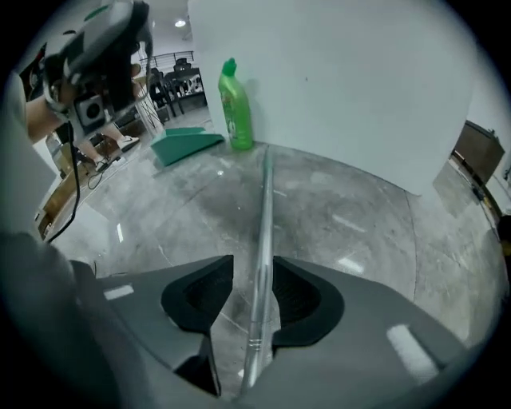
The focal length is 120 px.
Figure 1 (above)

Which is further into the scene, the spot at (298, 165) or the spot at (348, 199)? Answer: the spot at (298, 165)
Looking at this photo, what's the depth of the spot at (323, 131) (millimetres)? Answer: 244 mm
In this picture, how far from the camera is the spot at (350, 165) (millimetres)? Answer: 253 mm
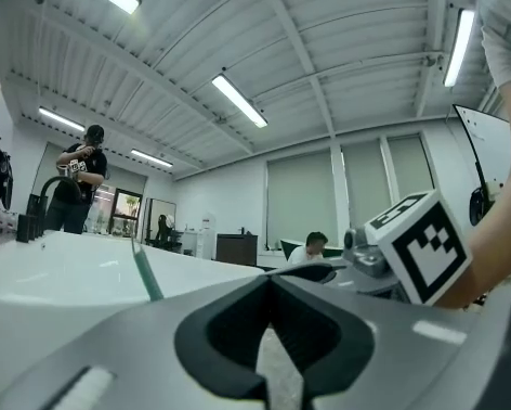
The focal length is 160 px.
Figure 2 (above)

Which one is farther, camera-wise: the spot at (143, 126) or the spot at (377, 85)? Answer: the spot at (143, 126)
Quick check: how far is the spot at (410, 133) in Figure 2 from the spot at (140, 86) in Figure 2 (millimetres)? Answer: 4702 mm
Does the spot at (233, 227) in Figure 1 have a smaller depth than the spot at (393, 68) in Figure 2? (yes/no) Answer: yes
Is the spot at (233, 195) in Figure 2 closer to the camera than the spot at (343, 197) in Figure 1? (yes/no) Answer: no
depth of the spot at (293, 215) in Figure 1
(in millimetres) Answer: 183 mm
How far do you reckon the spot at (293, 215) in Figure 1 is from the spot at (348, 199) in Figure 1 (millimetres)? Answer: 116 mm
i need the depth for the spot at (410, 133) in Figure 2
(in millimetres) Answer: 2100 mm
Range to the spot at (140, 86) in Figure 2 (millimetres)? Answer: 1997 mm
